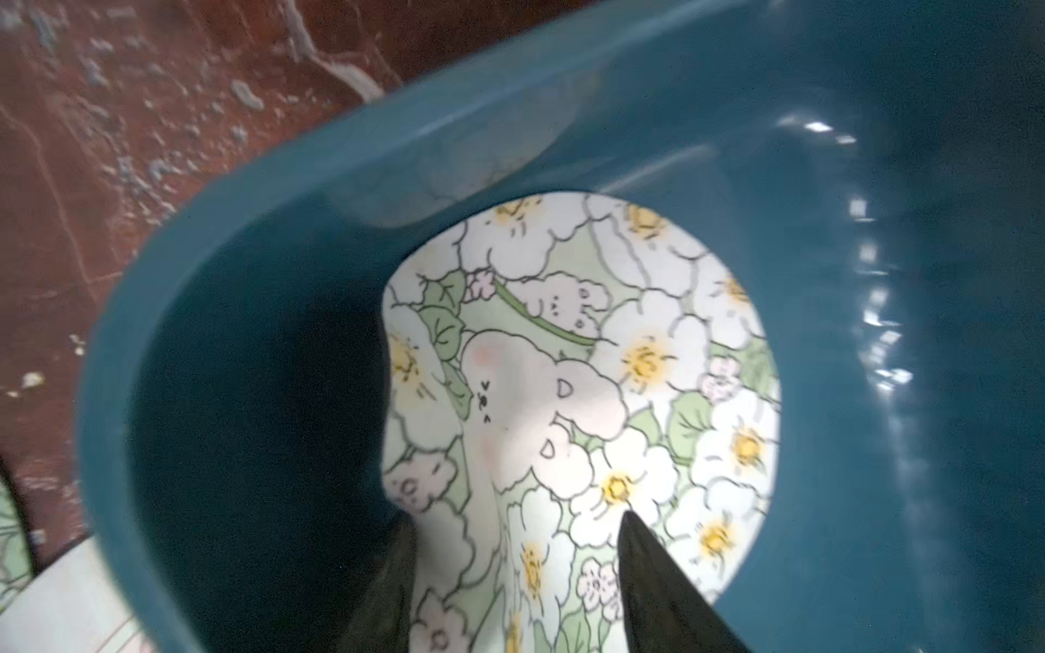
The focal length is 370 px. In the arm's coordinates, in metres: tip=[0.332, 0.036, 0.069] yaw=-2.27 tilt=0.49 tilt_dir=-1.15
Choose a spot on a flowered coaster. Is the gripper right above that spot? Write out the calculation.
Flowered coaster: pixel (621, 350)
Going straight down, the gripper lands at: (495, 480)
Error right in the picture ≈ 0.047 m
Error up in the picture ≈ 0.040 m
Picture right, in the arm's axes = (cos(yaw), sin(yaw)) = (cos(-2.27), sin(-2.27)) = (-0.644, -0.765)
Picture up, in the arm's axes = (-sin(yaw), cos(yaw)) = (0.765, -0.644)
Move = error right × picture right + error up × picture up = 0.047 × (-0.644, -0.765) + 0.040 × (0.765, -0.644) = (0.000, -0.062) m
Target = tip + move = (0.332, 0.036) + (0.000, -0.062) = (0.332, -0.026) m
Distance to move = √(0.000² + (-0.062)²) = 0.062 m
Lined up (within 0.02 m)? 0.062 ≥ 0.02, so no
